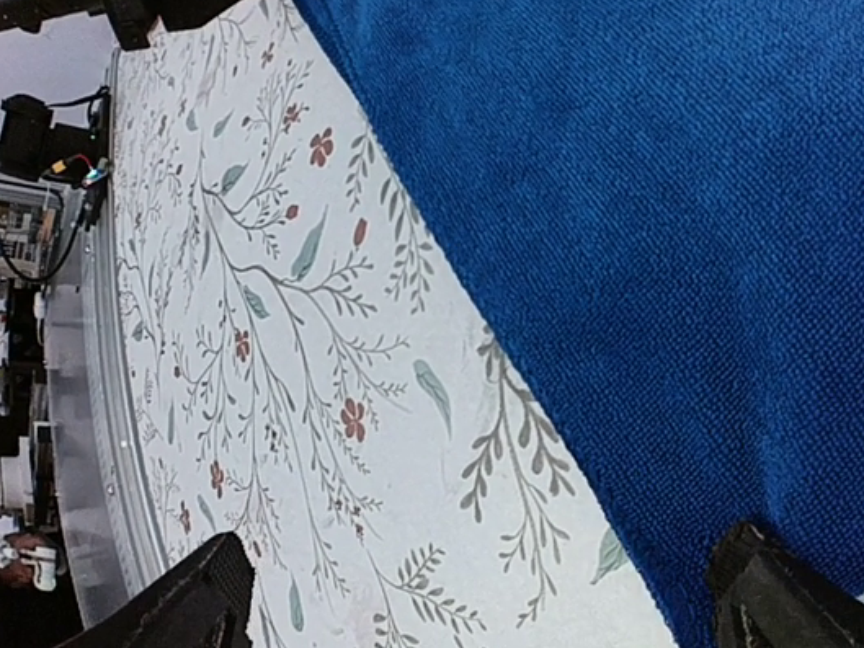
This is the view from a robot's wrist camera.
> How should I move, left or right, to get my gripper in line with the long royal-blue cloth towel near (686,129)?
My answer: right.
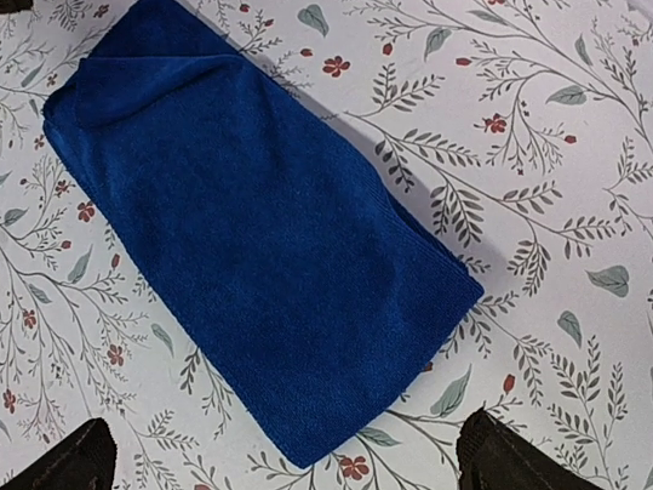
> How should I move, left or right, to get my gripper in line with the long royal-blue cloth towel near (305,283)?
My answer: right.
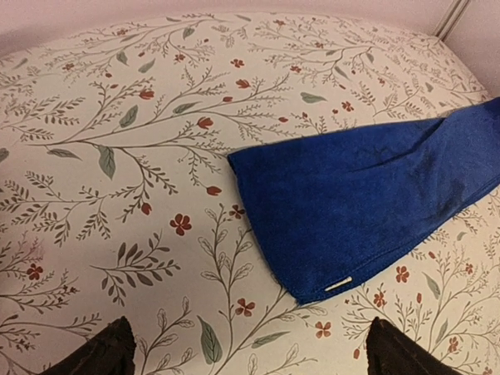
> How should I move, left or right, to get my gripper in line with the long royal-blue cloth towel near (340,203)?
My answer: right.
